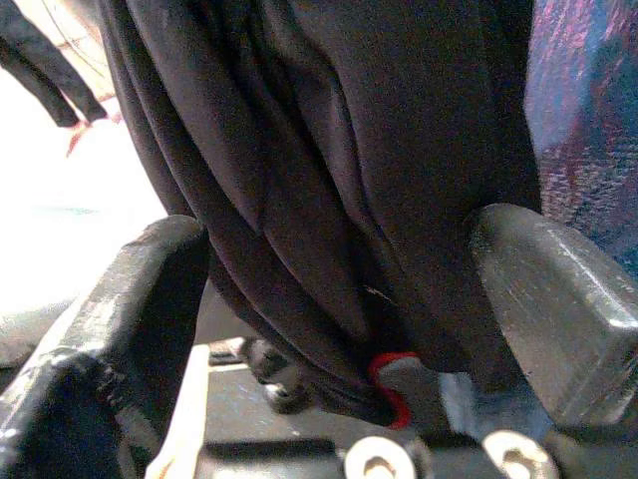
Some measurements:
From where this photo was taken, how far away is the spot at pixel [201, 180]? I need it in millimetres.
Around 115 millimetres.
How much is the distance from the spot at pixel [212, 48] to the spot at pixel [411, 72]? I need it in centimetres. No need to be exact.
Just about 4 centimetres.
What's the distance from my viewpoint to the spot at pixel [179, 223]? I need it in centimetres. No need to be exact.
Maybe 9 centimetres.
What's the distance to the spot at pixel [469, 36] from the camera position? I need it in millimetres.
About 82 millimetres from the camera.
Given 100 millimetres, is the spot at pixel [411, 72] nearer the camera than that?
yep
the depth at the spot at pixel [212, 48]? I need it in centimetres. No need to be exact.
Roughly 9 centimetres.
